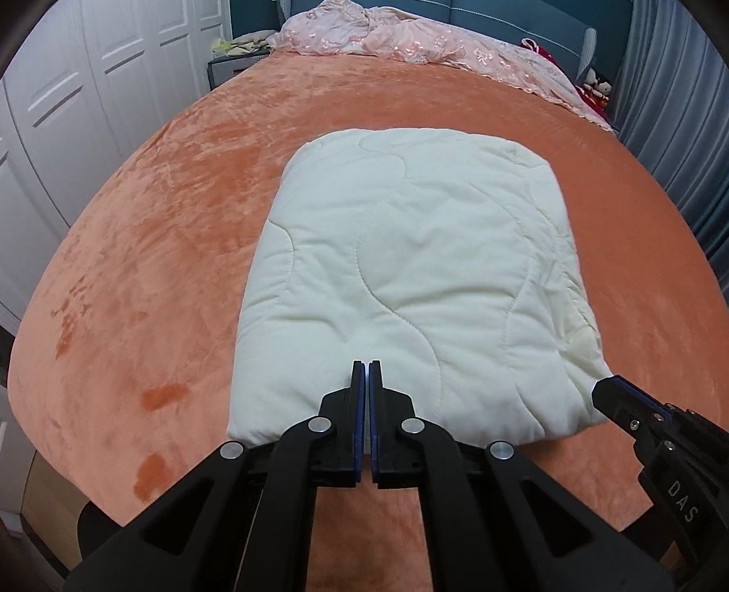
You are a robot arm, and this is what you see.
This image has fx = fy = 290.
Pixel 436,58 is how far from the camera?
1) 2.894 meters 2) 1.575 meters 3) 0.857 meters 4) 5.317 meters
3
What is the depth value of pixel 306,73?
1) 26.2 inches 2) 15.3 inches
1
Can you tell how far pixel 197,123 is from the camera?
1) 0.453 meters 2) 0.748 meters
1
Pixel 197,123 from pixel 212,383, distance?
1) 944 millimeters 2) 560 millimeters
2
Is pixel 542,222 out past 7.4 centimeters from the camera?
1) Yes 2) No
1
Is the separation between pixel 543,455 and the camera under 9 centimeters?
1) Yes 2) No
2
